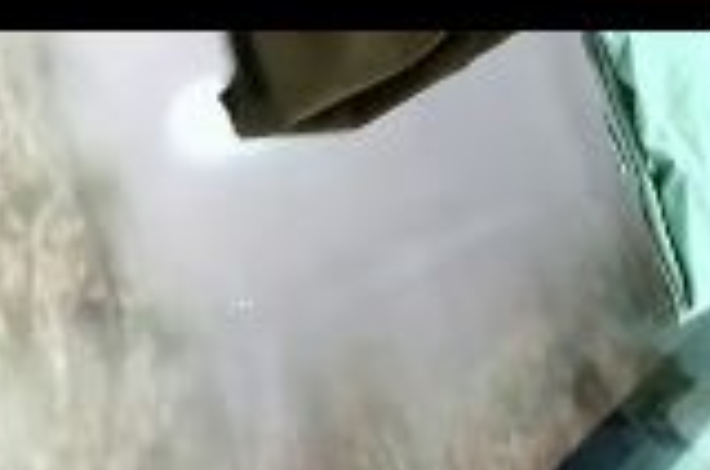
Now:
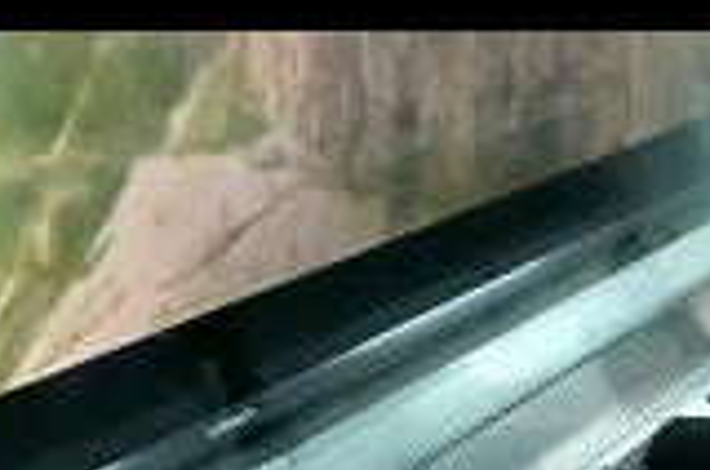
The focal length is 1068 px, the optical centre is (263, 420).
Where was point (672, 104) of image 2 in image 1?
[599, 409]
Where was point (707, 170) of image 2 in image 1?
[640, 445]
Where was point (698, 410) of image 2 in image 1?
out of view
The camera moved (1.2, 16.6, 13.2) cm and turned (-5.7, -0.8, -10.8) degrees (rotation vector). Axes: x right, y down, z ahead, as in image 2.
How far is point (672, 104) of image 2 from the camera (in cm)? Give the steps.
Match in image 1: (599, 409)
Lens distortion: small
Corrected for the turn = (599, 409) rotated by (5.7, 0.8, 10.8) degrees = (623, 368)
Disparity in y = 368 − 104 = 264 px
Pixels from centre = 368 − 420 = -52 px
Depth = (focal length × move down − pixels from centre × move ahead) / disparity = (1068 × 16.6 − (-52) × 13.2) / 264 = (17728.8 − (-686.4)) / 264 = 18415.2 / 264 = 69.8 cm
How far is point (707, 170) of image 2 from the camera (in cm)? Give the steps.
Match in image 1: (640, 445)
Lens distortion: small
Corrected for the turn = (640, 445) rotated by (5.7, 0.8, 10.8) degrees = (655, 411)
Disparity in y = 411 − 170 = 241 px
Pixels from centre = 411 − 420 = -9 px
Depth = (focal length × move down − pixels from centre × move ahead) / disparity = (1068 × 16.6 − (-9) × 13.2) / 241 = (17728.8 − (-118.8)) / 241 = 17847.6 / 241 = 74.1 cm
